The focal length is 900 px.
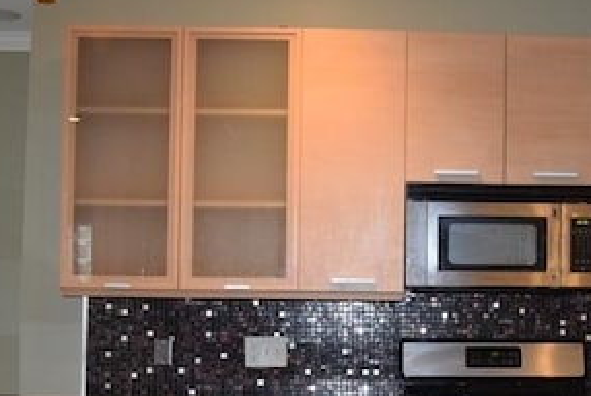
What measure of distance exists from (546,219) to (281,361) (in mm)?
1173

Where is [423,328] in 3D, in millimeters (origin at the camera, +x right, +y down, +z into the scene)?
(507, 520, 3515)

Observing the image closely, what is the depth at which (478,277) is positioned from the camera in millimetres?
3186

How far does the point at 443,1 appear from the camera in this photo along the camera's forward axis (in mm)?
3646

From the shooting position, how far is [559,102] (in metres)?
3.27

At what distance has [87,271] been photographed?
3374mm

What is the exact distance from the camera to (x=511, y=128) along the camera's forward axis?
327cm

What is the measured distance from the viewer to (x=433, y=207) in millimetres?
3238

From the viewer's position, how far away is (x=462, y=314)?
3521 millimetres

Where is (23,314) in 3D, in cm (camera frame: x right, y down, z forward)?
(-106, 47, 368)

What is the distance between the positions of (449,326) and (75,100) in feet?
5.42

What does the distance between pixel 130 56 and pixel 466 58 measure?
49.1 inches

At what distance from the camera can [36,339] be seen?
143 inches

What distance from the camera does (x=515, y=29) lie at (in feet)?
11.8

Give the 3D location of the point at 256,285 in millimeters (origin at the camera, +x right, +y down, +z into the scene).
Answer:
(-140, 322, 3308)

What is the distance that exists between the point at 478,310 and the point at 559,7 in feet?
4.18

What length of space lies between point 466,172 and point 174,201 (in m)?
1.08

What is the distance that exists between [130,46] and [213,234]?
76cm
